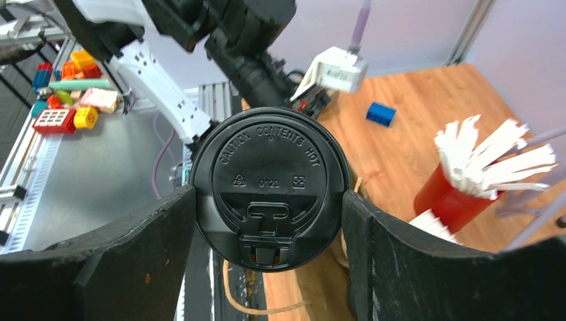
What is the direct line distance between point (210,190) and point (164,151)? Report lengths in cm.
Answer: 64.2cm
What is the direct line distance between point (153,304) and point (417,277)? Report lengths in cm.
Answer: 8.5cm
What is the direct line distance between point (271,139) and point (164,281)? Report lengths in cm.
Answer: 7.7cm
Would you say point (210,190) sits under 20cm away from the camera? (yes/no)
Answer: yes
Answer this for the image: point (271,139) closer to the camera than point (153,304)? (yes/no)
Answer: no
Point (417,277) or point (164,281): which one is nearer the camera?
Answer: point (417,277)
Estimate the distance from the camera to point (164,151). Report lengths in cm.
Answer: 73.0cm
